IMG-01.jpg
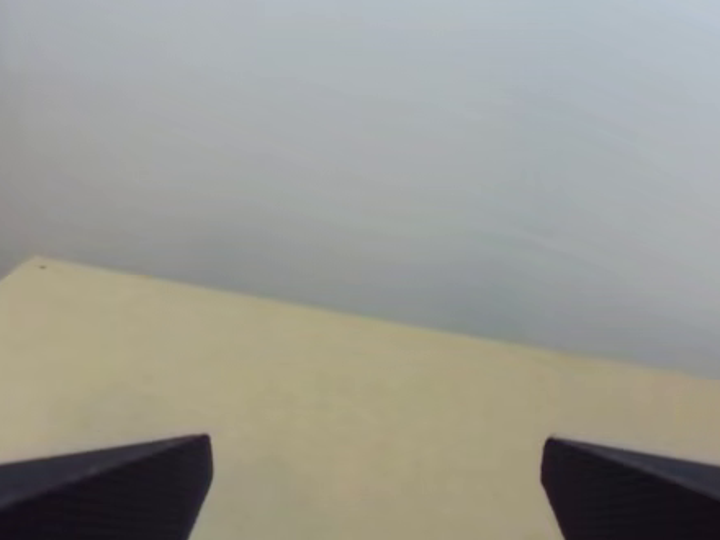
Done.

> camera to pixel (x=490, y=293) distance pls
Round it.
72 centimetres from the camera.
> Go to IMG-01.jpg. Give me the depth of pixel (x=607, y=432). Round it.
Its depth is about 38 centimetres.
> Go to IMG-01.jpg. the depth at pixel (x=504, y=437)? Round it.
Pixel (x=504, y=437) sits about 35 centimetres away.
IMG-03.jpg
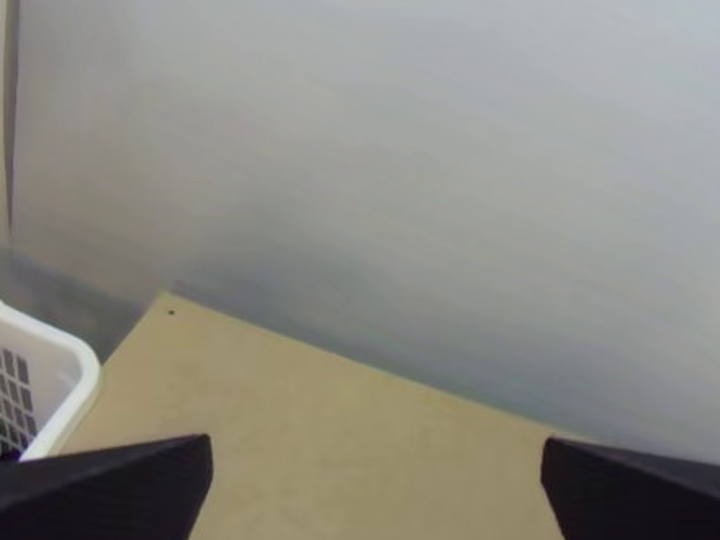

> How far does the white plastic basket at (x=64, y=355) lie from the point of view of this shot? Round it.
48 centimetres, roughly.
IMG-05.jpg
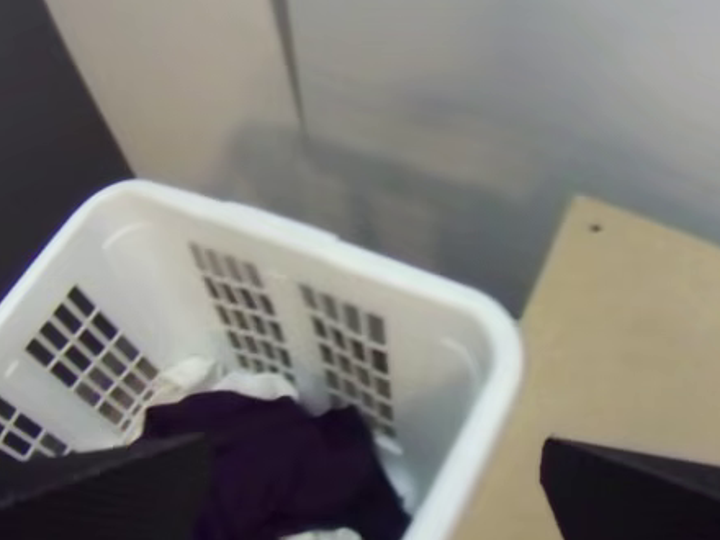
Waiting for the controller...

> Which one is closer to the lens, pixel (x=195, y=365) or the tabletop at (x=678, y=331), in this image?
The tabletop at (x=678, y=331) is closer to the camera.
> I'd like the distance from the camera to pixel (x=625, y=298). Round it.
I'd estimate 35 centimetres.
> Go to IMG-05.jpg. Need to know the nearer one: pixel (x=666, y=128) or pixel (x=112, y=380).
That's pixel (x=666, y=128).
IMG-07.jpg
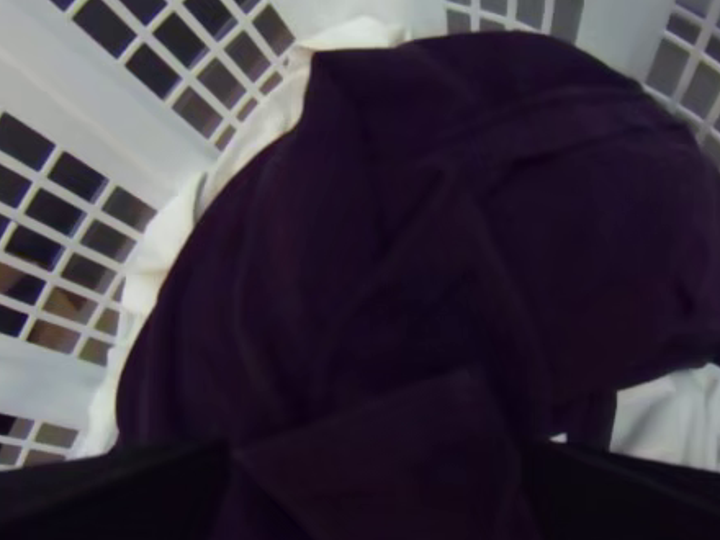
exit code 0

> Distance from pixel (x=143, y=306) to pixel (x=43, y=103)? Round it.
Roughly 12 centimetres in a straight line.
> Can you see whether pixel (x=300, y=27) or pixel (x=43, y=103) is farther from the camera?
It would be pixel (x=300, y=27).
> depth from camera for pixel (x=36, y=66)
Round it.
Close to 20 centimetres.
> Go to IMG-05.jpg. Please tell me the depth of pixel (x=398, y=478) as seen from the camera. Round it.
It's about 53 centimetres away.
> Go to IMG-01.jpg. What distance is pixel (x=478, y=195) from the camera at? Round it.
Looks like 68 centimetres.
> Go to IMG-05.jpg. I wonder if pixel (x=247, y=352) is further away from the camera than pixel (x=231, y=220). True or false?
True.
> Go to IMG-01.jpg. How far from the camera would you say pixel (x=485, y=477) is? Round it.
30 centimetres or so.
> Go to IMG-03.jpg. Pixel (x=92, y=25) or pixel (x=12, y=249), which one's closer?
Pixel (x=92, y=25), I think.
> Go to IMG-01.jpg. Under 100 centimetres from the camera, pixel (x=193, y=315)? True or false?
True.
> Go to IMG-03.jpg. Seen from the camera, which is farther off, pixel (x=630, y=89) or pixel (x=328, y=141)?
Pixel (x=328, y=141), it's more distant.
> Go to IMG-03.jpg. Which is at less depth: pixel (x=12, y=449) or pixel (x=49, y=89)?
Going with pixel (x=12, y=449).
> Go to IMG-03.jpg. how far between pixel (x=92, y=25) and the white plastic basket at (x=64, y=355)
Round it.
About 41 centimetres.
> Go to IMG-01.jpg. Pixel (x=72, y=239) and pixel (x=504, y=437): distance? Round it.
I'd say 57 centimetres.
